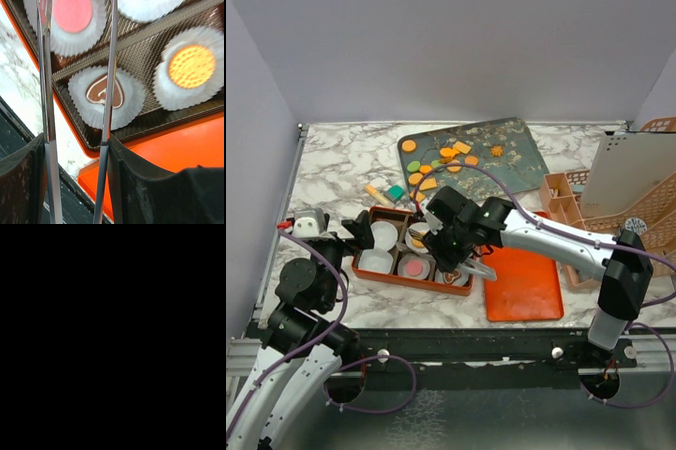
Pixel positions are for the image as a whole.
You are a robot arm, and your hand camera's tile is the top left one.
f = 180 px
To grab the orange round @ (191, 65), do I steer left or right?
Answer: right
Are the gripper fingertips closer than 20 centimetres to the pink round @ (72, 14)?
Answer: yes
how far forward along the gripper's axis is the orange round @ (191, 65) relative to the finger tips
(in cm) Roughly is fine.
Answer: 9 centimetres
